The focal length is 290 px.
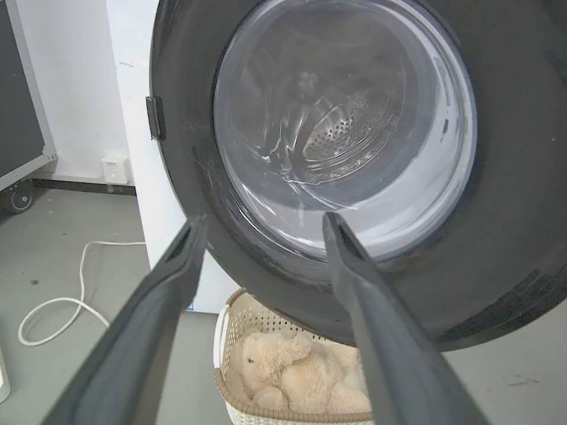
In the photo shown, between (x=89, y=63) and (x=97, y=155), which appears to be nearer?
(x=89, y=63)

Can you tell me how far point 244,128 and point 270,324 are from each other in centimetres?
38.1

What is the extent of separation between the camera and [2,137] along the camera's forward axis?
0.82 m

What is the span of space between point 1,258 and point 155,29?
2.897 feet

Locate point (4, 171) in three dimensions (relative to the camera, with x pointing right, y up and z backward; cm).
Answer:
(-87.5, 12.8, -84.2)

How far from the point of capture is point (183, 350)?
60.4 cm

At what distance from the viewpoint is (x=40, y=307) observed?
66.2cm

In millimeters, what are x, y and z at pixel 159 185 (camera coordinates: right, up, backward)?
(-211, 47, -484)

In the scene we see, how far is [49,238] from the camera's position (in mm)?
881

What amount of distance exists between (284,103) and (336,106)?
3.14 inches

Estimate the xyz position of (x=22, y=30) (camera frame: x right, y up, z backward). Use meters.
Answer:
(-0.824, 0.577, -0.825)

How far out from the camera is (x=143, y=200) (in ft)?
1.64

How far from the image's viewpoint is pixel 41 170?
1.09 meters

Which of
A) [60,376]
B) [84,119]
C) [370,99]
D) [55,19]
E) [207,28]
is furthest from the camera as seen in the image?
[84,119]

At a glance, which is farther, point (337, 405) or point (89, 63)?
point (89, 63)

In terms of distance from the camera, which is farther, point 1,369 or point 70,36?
point 70,36

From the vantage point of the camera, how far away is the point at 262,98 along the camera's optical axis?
44.1 centimetres

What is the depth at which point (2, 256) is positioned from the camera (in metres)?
0.80

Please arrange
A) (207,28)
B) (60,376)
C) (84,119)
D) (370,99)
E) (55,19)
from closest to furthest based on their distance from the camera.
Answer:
(207,28) → (370,99) → (60,376) → (55,19) → (84,119)

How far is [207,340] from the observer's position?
2.056ft

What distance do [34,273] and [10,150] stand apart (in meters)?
0.42

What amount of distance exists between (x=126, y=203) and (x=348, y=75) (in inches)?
38.36

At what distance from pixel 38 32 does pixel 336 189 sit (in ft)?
3.49
